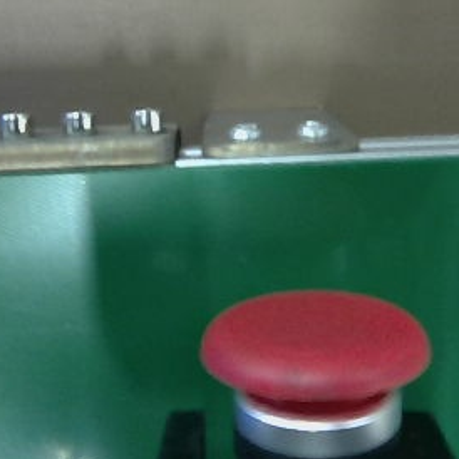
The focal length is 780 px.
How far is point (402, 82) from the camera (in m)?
0.230
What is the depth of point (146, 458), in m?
0.177
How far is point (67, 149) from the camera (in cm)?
16.2
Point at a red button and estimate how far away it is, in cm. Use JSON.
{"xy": [304, 350], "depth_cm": 13.6}
